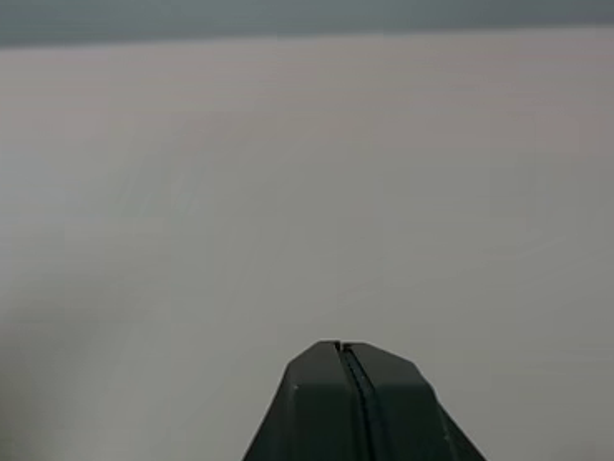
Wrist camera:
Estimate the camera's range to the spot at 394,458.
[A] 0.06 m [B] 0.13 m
[A] 0.06 m
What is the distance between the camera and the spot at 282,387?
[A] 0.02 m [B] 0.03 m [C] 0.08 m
[C] 0.08 m
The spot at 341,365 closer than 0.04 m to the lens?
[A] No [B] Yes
[A] No
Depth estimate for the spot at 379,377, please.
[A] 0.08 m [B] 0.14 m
[A] 0.08 m
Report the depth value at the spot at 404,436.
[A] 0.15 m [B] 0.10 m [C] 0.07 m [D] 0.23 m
[C] 0.07 m
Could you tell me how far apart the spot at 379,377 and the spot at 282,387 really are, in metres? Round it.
0.01 m
